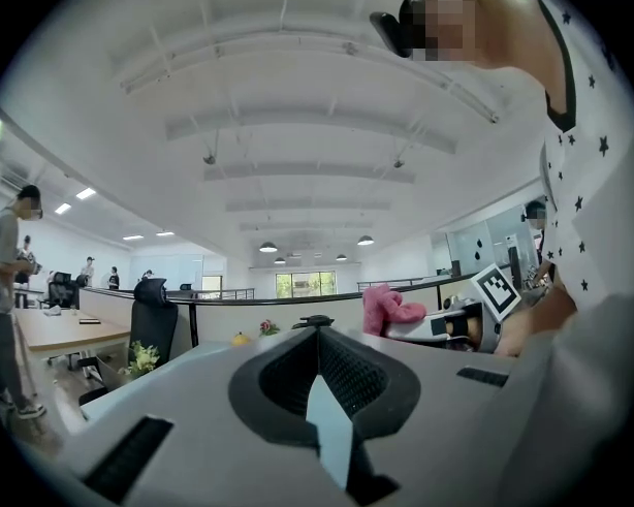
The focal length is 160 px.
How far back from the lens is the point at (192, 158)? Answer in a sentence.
Its depth is about 2.26 m.
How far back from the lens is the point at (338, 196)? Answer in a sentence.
Its depth is about 4.56 m.
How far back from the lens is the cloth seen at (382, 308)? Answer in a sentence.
Its depth is about 0.17 m.
